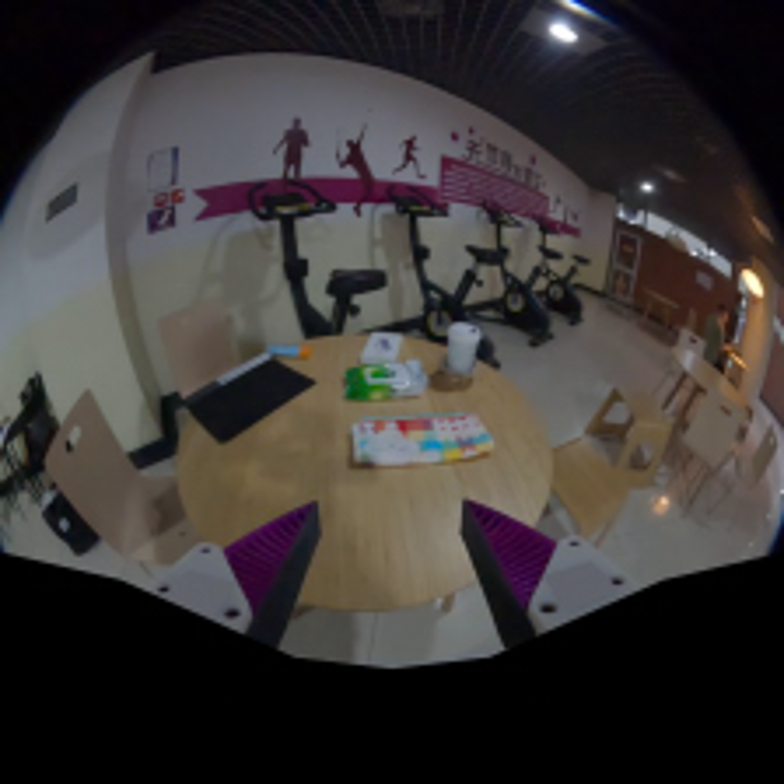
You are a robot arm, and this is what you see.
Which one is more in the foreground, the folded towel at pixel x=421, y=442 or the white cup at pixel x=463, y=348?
folded towel
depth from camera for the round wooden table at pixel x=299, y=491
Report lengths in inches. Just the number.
20.8
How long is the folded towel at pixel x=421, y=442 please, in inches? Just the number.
11.8
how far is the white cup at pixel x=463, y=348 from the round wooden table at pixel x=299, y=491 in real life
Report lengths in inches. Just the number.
21.3
